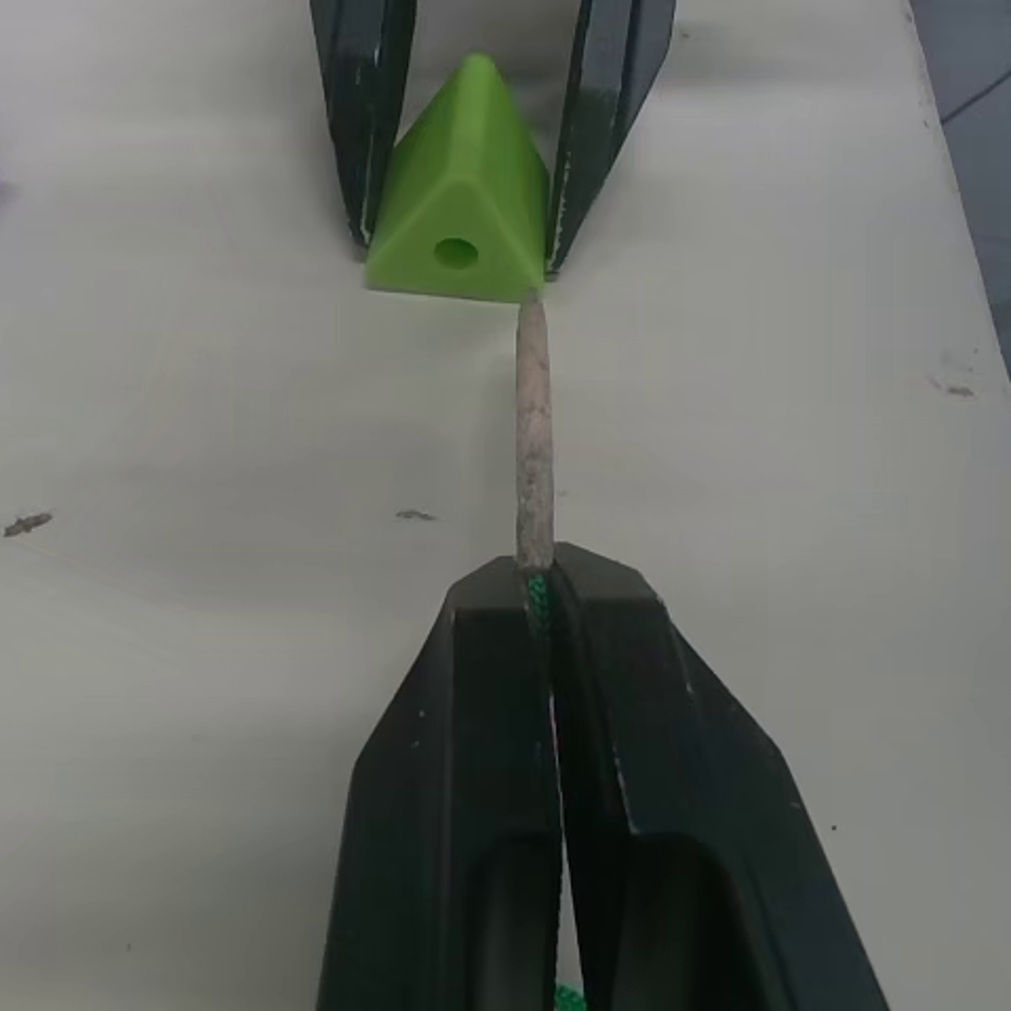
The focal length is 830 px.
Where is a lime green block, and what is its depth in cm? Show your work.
Pixel: (464, 199)
Opposite edges: (452, 296), (477, 55)
Apparent size = sqrt((477 - 452)^2 + (296 - 55)^2) = 242 px
Physical size: about 4.0 cm
Depth = focal length * physical size / apparent size = 830 * 4.0 / 242 = 13.7 cm
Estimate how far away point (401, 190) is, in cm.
13.9
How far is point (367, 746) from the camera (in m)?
0.068
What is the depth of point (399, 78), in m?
0.147
